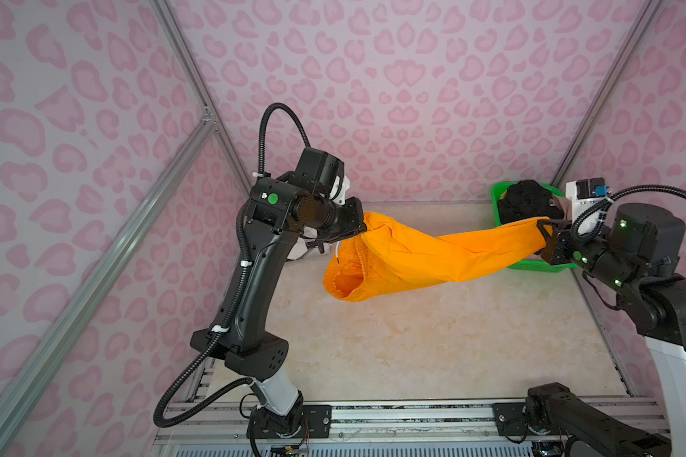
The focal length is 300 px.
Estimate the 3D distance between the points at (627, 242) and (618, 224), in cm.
2.6
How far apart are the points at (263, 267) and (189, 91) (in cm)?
74.9
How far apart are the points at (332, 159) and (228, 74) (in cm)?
62.7
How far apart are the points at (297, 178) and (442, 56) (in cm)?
63.3
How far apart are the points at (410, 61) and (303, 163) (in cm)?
57.7
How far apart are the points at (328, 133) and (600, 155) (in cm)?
88.3
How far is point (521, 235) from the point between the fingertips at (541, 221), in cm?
6.1
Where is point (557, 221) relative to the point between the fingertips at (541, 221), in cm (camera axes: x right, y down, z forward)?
-0.4, 0.2, -6.3
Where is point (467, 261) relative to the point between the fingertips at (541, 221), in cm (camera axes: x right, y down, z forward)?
-12.1, 8.9, 9.0
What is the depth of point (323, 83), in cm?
91.1
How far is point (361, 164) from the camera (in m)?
1.127
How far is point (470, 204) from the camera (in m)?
1.253
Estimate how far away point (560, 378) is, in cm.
81.4
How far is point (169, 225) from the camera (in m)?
0.799
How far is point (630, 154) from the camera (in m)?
0.851
